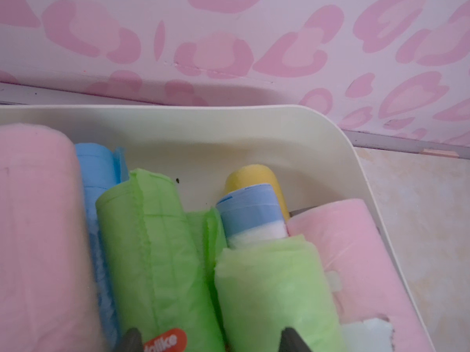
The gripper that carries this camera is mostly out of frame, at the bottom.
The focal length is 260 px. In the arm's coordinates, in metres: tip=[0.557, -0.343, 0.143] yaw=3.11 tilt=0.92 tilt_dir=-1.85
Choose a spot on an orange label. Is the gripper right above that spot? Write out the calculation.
Orange label: at (166, 349)
Where the gripper would land: (200, 338)
Offset right in the image ≈ -0.014 m
Offset up in the image ≈ -0.003 m
Image right, in the arm's axes = (cos(yaw), sin(yaw)) = (cos(3.11), sin(3.11)) = (-1.000, 0.032)
Image up, in the arm's axes = (-sin(yaw), cos(yaw)) = (-0.032, -1.000)
Move = offset right × image right + offset up × image up = -0.014 × (-1.000, 0.032) + (-0.003) × (-0.032, -1.000) = (0.014, 0.003) m
Goal = tip + move = (0.557, -0.343) + (0.014, 0.003) = (0.571, -0.340) m
Length of the move = √(0.014² + 0.003²) = 0.014 m
Lined up (within 0.02 m)? 0.014 < 0.02, so yes
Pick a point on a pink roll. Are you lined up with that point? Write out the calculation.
Pink roll: at (17, 242)
Where the gripper would land: (200, 338)
Offset right in the image ≈ -0.070 m
Offset up in the image ≈ 0.030 m
Image right, in the arm's axes = (cos(yaw), sin(yaw)) = (cos(3.11), sin(3.11)) = (-1.000, 0.032)
Image up, in the arm's axes = (-sin(yaw), cos(yaw)) = (-0.032, -1.000)
Move = offset right × image right + offset up × image up = -0.070 × (-1.000, 0.032) + 0.030 × (-0.032, -1.000) = (0.069, -0.032) m
Goal = tip + move = (0.557, -0.343) + (0.069, -0.032) = (0.626, -0.375) m
Length of the move = √(0.069² + (-0.032)²) = 0.076 m
Lined up (within 0.02 m)? 0.076 ≥ 0.02, so no
